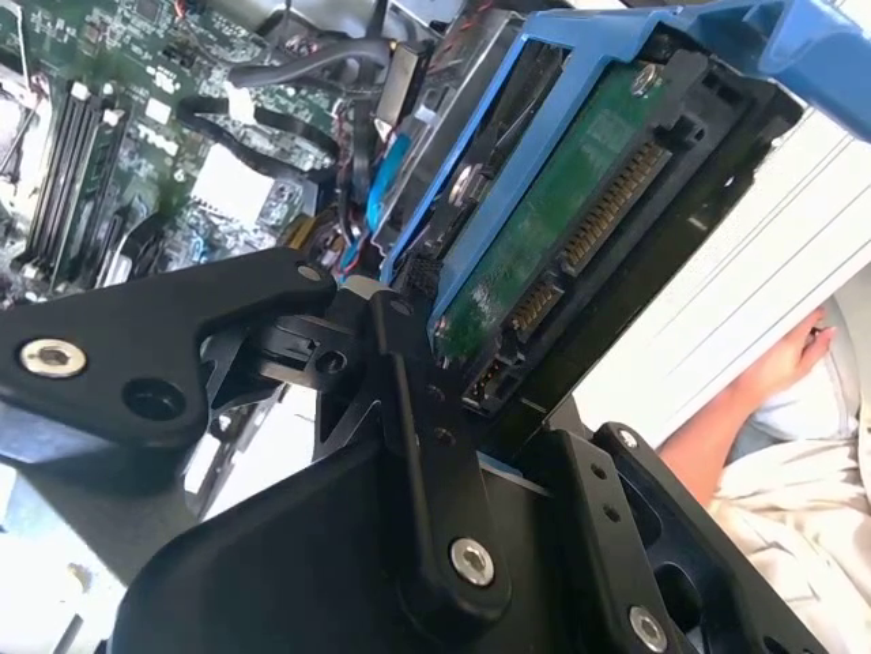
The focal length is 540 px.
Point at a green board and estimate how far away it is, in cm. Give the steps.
Pixel: (613, 116)
Opposite edges: (448, 357), (631, 89)
Apparent size = sqrt((631 - 448)**2 + (357 - 89)**2) = 325 px
Physical size ~ 6.2 cm
Distance from the camera = focal length * physical size / apparent size = 540 * 6.2 / 325 = 10.3 cm
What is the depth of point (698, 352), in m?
0.47
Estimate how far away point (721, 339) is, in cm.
46.6
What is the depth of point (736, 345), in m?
0.47
